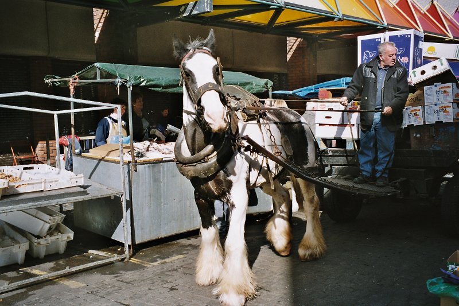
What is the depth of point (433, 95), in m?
6.197
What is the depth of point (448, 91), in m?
6.066
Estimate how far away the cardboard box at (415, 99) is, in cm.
639.6
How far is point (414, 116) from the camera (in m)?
6.312
